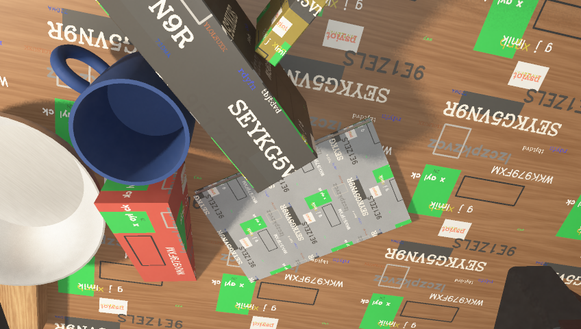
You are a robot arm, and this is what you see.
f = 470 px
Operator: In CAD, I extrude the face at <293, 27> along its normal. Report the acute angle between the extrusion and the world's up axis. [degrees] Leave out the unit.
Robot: 0
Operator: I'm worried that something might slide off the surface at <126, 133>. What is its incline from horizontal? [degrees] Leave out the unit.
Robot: 86
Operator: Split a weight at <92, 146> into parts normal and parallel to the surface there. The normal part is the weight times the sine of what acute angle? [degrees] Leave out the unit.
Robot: 1
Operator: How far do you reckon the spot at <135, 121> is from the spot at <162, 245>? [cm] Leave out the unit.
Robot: 11.0
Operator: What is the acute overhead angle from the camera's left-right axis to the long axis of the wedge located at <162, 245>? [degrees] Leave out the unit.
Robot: 89
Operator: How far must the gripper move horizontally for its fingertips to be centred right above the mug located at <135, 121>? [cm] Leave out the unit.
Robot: 12.5
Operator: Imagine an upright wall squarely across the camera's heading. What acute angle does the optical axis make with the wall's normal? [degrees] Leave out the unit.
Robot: 61
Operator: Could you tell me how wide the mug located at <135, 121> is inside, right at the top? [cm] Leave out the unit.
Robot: 7.6
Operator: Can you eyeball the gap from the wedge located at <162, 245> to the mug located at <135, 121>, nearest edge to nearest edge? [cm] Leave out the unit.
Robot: 1.2
